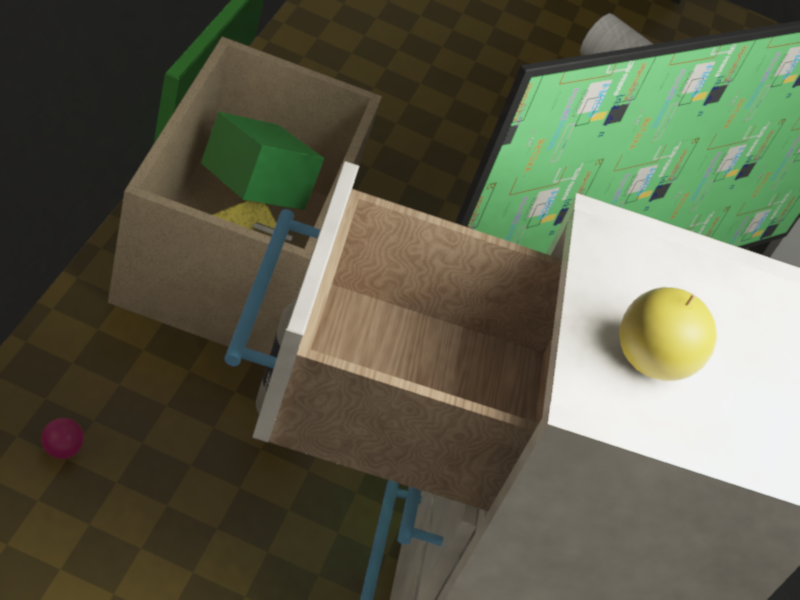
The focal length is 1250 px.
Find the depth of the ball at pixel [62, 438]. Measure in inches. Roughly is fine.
47 inches

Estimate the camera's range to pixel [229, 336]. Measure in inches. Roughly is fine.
54 inches

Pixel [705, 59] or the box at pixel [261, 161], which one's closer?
Pixel [705, 59]

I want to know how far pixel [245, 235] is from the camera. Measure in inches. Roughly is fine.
49 inches

